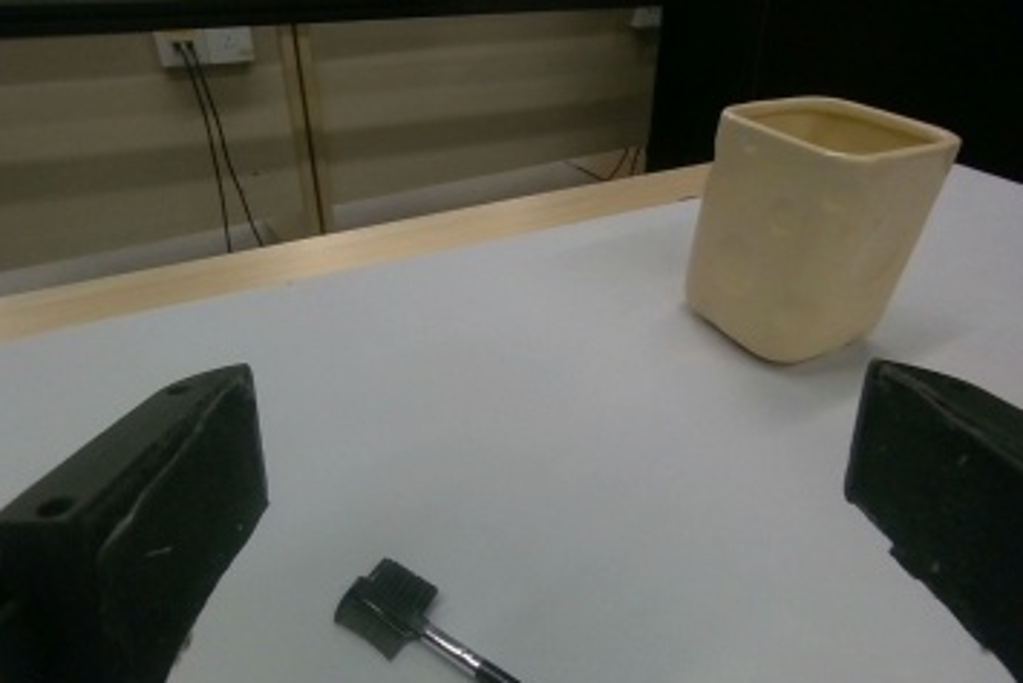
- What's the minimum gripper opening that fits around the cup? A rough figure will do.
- 0.10 m
